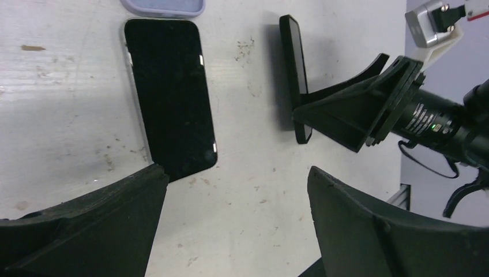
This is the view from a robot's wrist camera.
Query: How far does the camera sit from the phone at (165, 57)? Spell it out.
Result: Twenty-two centimetres
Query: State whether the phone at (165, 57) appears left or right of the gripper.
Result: Left
